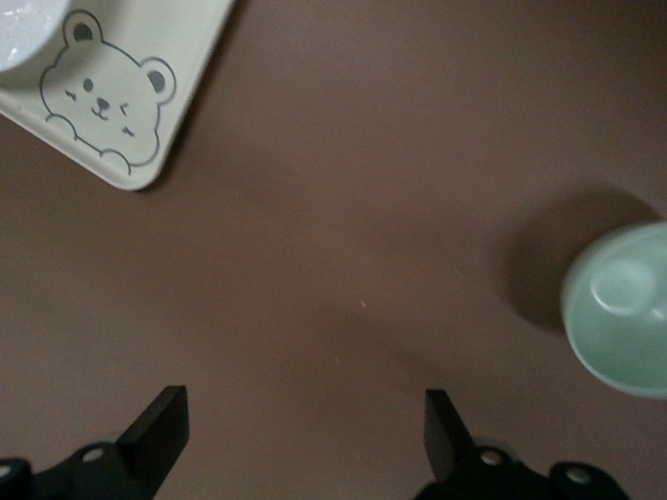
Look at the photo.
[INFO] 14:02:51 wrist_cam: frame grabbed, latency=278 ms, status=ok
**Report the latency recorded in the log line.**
278 ms

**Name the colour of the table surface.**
Brown

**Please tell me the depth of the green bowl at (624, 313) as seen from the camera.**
Its depth is about 29.2 centimetres.

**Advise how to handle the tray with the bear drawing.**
Keep it level when lifting so that the item resting on it doesn't slide off.

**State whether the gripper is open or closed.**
The gripper is open, with its two black fingers spread apart.

